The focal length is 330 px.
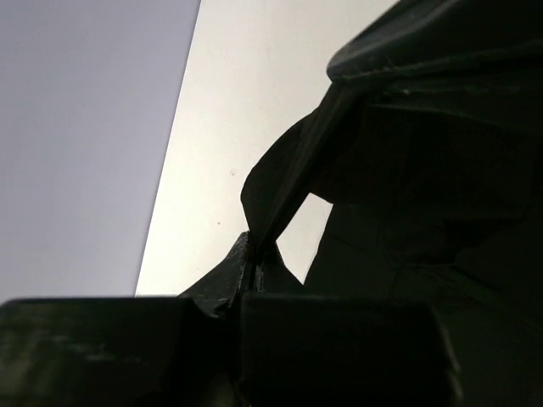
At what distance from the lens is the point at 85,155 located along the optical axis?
46.3 centimetres

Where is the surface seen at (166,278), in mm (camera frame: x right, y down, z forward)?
(-187, 128, 593)

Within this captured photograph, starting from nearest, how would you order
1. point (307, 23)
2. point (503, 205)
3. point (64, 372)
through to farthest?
point (64, 372) → point (503, 205) → point (307, 23)

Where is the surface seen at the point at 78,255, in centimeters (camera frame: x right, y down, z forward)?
(-30.1, 7.6, 51.6)

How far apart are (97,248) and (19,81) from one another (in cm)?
27.0

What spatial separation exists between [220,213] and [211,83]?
0.200 metres

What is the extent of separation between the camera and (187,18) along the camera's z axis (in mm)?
509

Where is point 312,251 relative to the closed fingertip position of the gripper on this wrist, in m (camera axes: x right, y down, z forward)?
(0.061, 0.043, 0.296)

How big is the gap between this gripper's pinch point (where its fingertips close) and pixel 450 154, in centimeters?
28.1

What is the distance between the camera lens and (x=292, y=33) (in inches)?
17.25

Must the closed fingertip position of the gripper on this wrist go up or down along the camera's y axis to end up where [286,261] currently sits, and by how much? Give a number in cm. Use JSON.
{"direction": "down", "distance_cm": 6.0}

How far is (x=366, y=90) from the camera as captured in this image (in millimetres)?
97

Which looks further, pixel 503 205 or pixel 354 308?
pixel 503 205

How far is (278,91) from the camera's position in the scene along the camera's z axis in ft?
1.490

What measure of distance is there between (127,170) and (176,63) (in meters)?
0.186

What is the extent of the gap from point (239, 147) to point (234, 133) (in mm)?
23

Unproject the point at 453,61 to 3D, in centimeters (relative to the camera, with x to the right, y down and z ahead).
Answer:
(3.7, -2.9, 6.7)

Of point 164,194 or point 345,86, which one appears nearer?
point 345,86

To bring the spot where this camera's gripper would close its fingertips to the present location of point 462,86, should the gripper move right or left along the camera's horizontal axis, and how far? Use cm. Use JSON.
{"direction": "right", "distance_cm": 4.7}

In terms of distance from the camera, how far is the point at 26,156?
0.403 m

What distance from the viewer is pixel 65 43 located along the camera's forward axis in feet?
1.280

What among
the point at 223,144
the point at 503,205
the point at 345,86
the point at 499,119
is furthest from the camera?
the point at 223,144

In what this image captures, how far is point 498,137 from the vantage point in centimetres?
32.2

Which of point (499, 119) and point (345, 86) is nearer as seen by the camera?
point (499, 119)

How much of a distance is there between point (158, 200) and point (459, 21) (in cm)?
57.8

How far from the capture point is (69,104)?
0.420 m

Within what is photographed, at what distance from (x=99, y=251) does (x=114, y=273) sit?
0.062 meters
